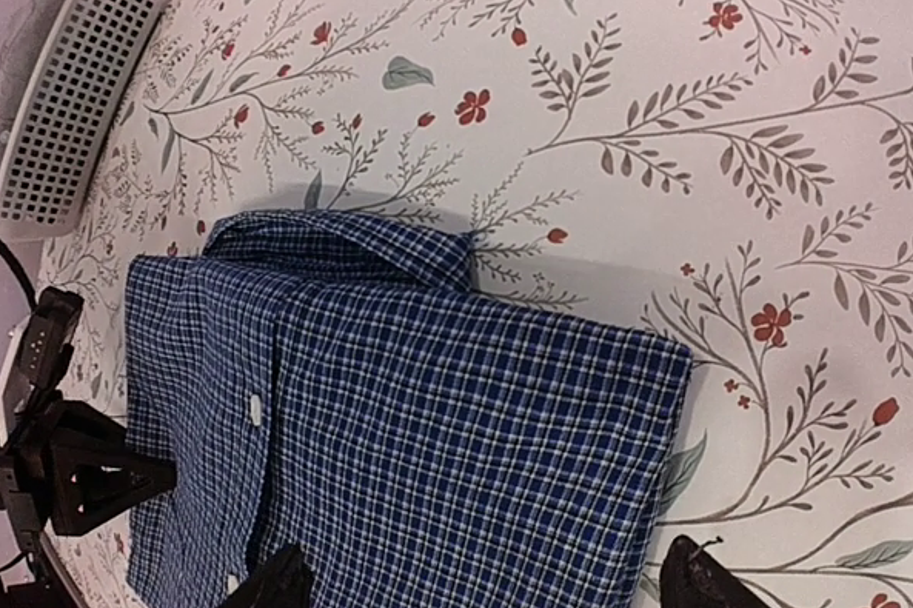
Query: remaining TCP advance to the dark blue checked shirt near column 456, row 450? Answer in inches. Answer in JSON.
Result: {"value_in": 2.6}
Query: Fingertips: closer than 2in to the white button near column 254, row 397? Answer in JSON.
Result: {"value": false}
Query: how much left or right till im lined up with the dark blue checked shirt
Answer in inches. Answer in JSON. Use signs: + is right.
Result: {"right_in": -0.3}
